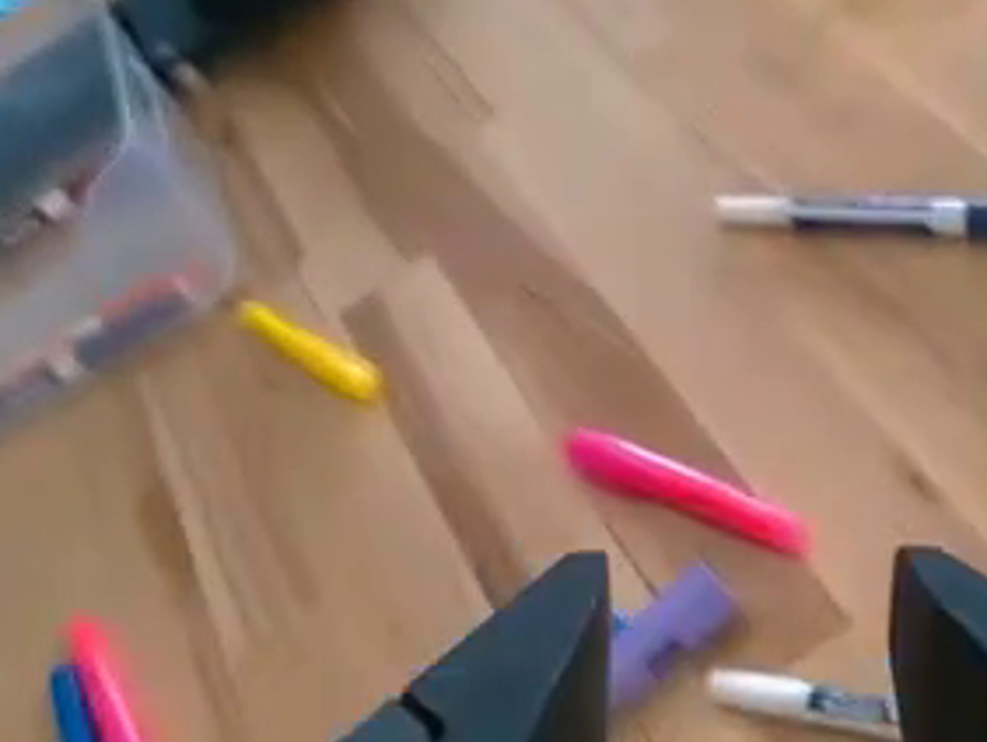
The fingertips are 8 in off the table.
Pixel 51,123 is 1 in above the table.
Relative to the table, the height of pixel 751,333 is 0 in.
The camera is 12 in above the table.
